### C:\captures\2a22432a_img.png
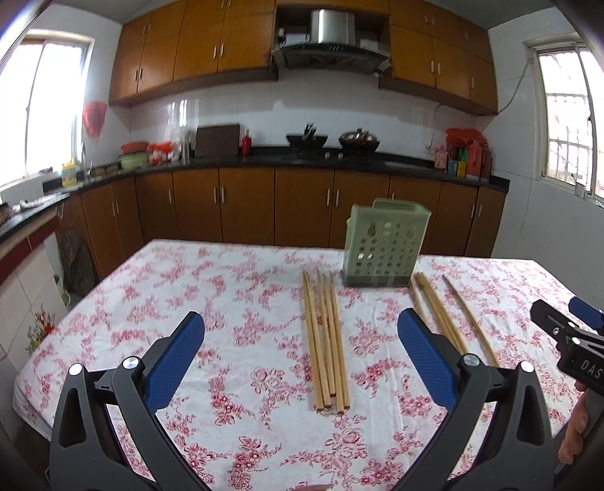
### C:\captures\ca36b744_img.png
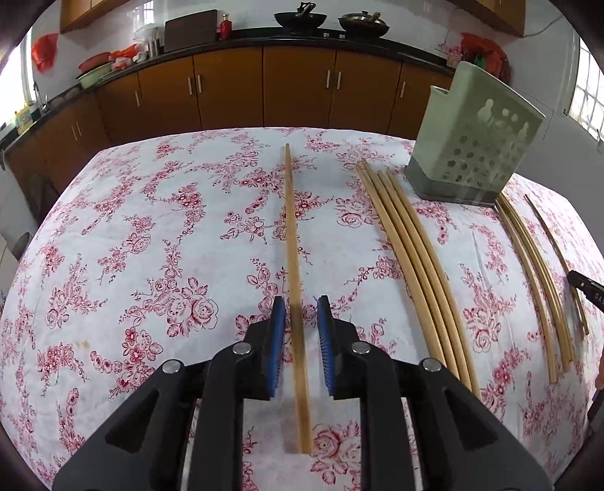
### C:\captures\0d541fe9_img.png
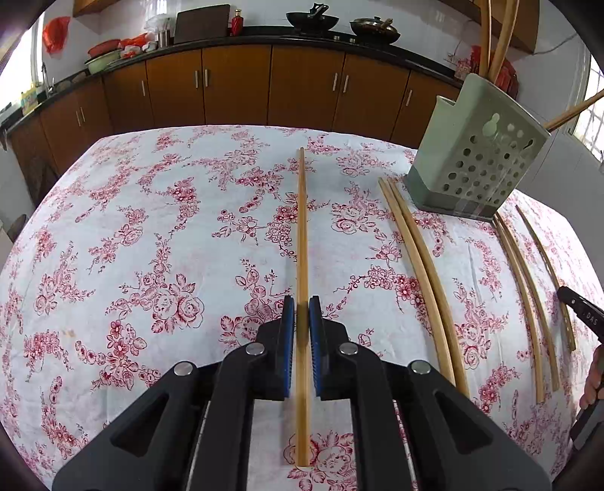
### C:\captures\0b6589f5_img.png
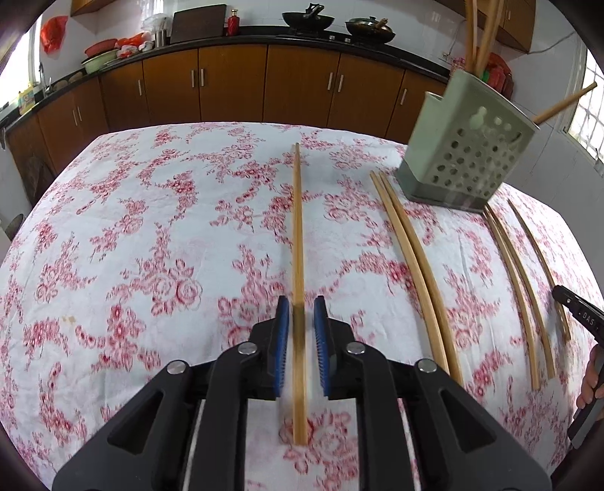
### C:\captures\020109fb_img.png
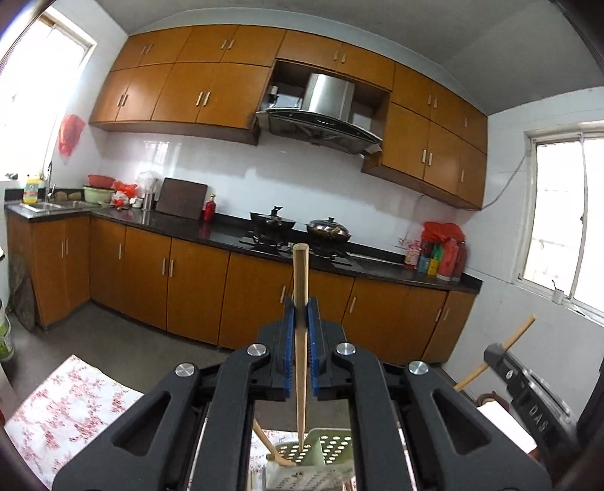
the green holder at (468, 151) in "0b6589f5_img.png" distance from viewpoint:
16.3cm
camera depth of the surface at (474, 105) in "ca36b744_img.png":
12.0cm
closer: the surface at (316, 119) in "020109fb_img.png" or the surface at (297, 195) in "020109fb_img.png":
The surface at (316, 119) in "020109fb_img.png"
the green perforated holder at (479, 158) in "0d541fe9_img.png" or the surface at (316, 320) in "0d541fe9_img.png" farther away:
The green perforated holder at (479, 158) in "0d541fe9_img.png"
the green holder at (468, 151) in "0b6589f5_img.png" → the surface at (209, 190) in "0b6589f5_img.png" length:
23.9cm
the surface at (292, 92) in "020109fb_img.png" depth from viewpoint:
165.5cm
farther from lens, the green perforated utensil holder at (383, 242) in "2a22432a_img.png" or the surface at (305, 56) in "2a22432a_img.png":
The surface at (305, 56) in "2a22432a_img.png"
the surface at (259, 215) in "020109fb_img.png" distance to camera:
143.5cm
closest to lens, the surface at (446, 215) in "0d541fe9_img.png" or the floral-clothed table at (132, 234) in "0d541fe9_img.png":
The floral-clothed table at (132, 234) in "0d541fe9_img.png"
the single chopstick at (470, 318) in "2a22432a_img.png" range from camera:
29.6cm
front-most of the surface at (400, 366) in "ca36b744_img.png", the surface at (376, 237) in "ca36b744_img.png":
The surface at (400, 366) in "ca36b744_img.png"
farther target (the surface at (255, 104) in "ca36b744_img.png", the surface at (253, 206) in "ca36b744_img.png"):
The surface at (255, 104) in "ca36b744_img.png"
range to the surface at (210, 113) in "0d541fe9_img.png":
111.1cm
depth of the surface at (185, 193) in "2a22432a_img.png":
145.9cm
